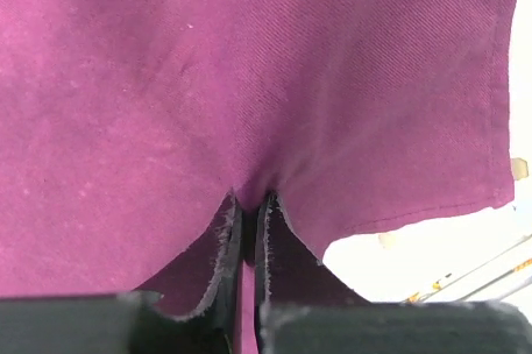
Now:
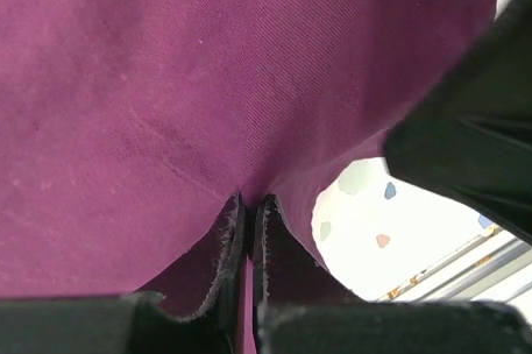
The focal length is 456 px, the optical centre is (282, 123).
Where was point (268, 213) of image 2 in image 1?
on the gripper
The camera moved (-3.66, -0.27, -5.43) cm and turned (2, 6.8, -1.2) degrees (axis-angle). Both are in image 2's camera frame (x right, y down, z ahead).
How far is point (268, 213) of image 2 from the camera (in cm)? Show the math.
Match in image 1: it moves with the camera, so can't triangulate
Depth ~ 12.0 cm
